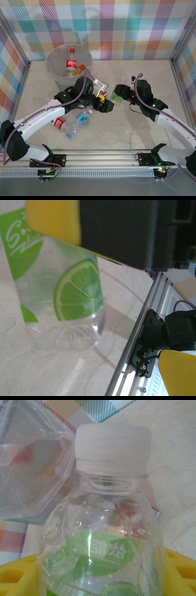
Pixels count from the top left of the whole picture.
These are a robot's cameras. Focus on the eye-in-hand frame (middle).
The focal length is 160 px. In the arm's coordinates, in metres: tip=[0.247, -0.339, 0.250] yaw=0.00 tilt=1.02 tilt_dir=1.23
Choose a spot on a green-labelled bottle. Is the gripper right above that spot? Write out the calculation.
Green-labelled bottle: at (67, 298)
Going straight down, the gripper lands at: (14, 374)
Offset right in the image ≈ -0.009 m, ignoring height (the point only appears right of the landing spot because of the viewpoint)
Offset up in the image ≈ 0.037 m
Image right, in the arm's axes = (cos(yaw), sin(yaw)) = (cos(0.00), sin(0.00)) = (1.000, 0.000)
Image up, in the arm's axes = (-sin(yaw), cos(yaw)) = (0.000, 1.000)
Move = offset right × image right + offset up × image up = -0.009 × (1.000, 0.000) + 0.037 × (0.000, 1.000) = (-0.009, 0.037) m
Target = tip + move = (0.247, -0.339) + (-0.009, 0.037) = (0.238, -0.302) m
Length of the move = √((-0.009)² + 0.037²) = 0.038 m
Lined up (within 0.02 m)? 0.038 ≥ 0.02, so no
